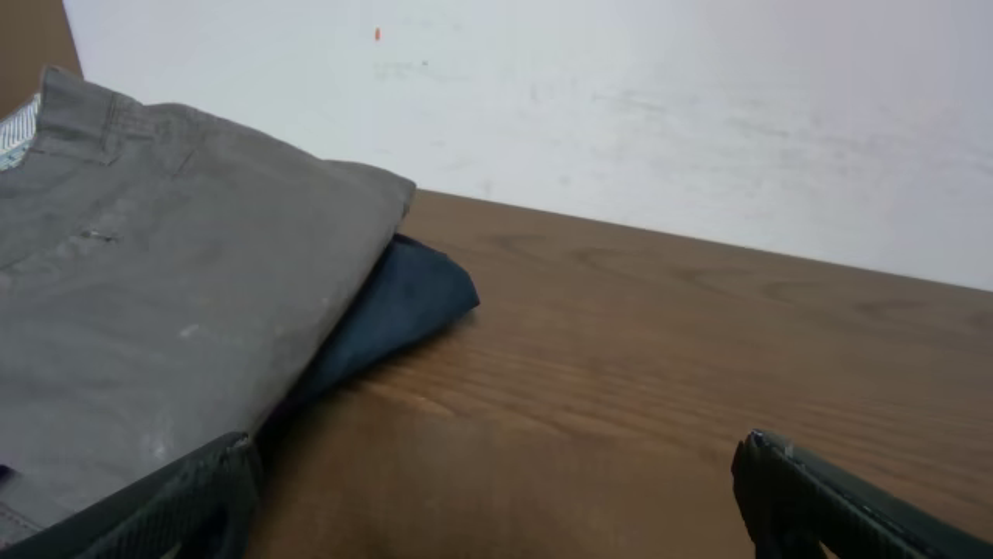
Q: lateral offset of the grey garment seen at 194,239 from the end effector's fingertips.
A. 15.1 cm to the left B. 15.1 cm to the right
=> A
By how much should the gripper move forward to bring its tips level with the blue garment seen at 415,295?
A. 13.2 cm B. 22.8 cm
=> B
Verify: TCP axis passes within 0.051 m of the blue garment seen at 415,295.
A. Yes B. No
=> B
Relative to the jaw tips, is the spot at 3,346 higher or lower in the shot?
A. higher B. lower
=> A
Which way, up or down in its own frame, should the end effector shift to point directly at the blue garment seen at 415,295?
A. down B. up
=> A
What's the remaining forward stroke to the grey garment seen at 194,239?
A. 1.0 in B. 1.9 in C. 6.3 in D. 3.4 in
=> C
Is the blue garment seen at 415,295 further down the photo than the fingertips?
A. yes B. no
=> B
